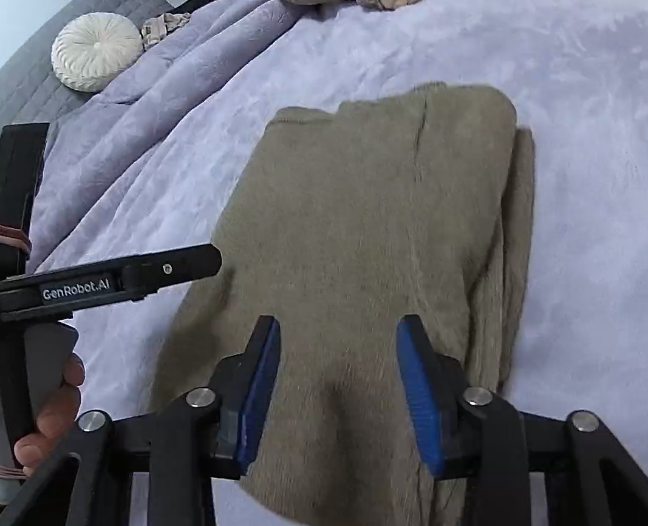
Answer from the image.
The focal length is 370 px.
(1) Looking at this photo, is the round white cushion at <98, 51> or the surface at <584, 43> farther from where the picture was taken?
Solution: round white cushion at <98, 51>
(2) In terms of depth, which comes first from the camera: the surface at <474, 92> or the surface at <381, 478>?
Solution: surface at <381, 478>
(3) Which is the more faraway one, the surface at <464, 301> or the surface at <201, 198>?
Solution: surface at <201, 198>
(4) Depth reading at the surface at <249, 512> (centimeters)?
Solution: 17.2
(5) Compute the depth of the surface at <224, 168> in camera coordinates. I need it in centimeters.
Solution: 37.8
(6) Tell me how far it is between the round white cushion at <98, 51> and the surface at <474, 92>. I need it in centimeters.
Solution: 135.6
